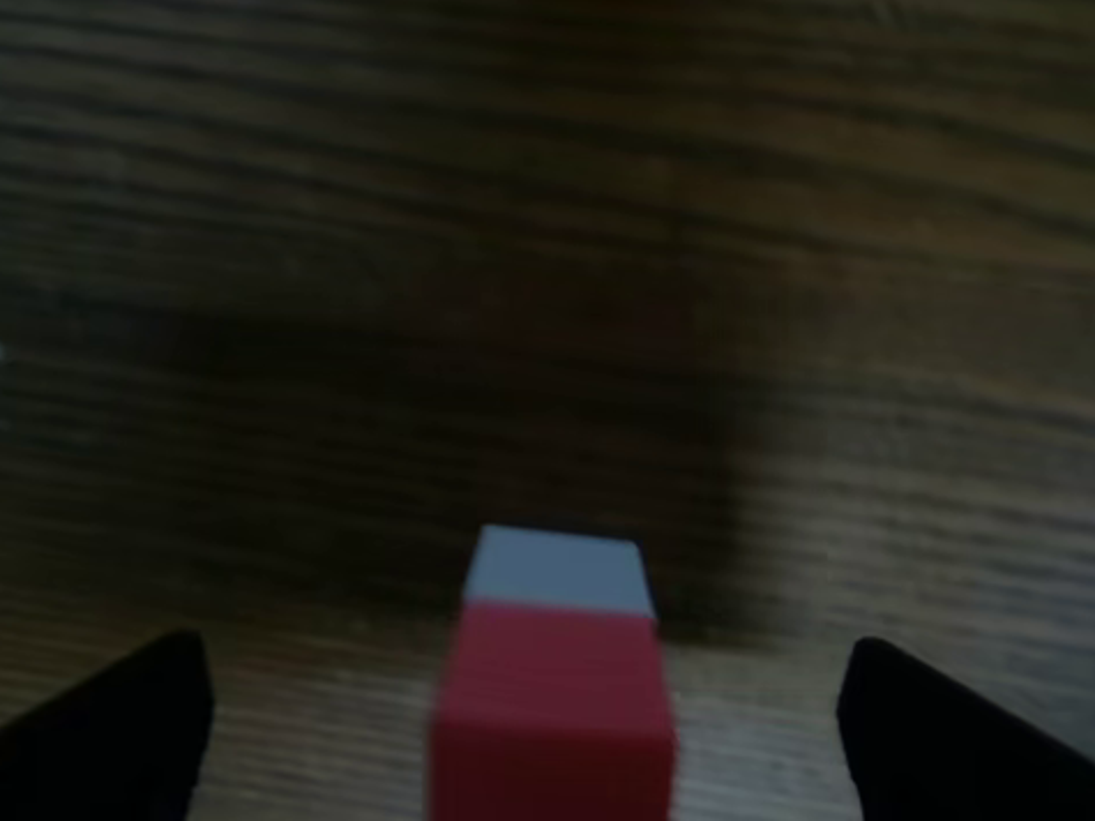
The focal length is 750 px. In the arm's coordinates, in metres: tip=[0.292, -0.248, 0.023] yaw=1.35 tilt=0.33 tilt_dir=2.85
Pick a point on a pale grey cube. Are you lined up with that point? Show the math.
Pale grey cube: pixel (561, 573)
Going straight down, the gripper lands at: (518, 684)
Gap right in the image ≈ 0.005 m
Gap up in the image ≈ 0.009 m
Image right, in the arm's axes = (cos(yaw), sin(yaw)) = (cos(1.35), sin(1.35)) = (0.219, 0.976)
Image up, in the arm's axes = (-sin(yaw), cos(yaw)) = (-0.976, 0.219)
Move = gap right × image right + gap up × image up = 0.005 × (0.219, 0.976) + 0.009 × (-0.976, 0.219) = (-0.008, 0.007) m
Goal = tip + move = (0.292, -0.248) + (-0.008, 0.007) = (0.284, -0.241) m
Distance to move = √((-0.008)² + 0.007²) = 0.011 m
Lined up (within 0.02 m)? 0.011 < 0.02, so yes
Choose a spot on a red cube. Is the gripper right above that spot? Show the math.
Red cube: pixel (554, 725)
Going straight down, the gripper lands at: (518, 684)
Gap right in the image ≈ 0.004 m
Gap up in the image ≈ 0.009 m (measured in the arm's xy plane; from this camera angle, the point appears below the landing spot)
Image right, in the arm's axes = (cos(yaw), sin(yaw)) = (cos(1.35), sin(1.35)) = (0.219, 0.976)
Image up, in the arm's axes = (-sin(yaw), cos(yaw)) = (-0.976, 0.219)
Move = gap right × image right + gap up × image up = 0.004 × (0.219, 0.976) + 0.009 × (-0.976, 0.219) = (-0.008, 0.006) m
Goal = tip + move = (0.292, -0.248) + (-0.008, 0.006) = (0.284, -0.242) m
Distance to move = √((-0.008)² + 0.006²) = 0.010 m
Lined up (within 0.02 m)? 0.010 < 0.02, so yes
